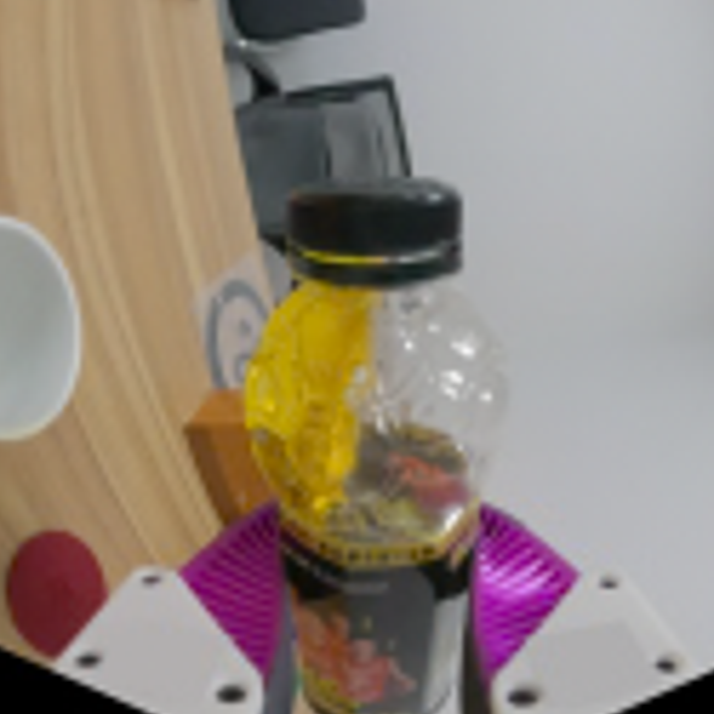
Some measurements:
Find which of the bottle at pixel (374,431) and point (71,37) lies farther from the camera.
point (71,37)

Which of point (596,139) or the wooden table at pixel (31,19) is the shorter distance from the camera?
the wooden table at pixel (31,19)

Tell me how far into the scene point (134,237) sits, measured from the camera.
37.8 cm

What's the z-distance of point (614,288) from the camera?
167.8 cm

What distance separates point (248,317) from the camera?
59.1 cm

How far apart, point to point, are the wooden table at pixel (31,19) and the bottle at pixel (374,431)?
36.7 cm

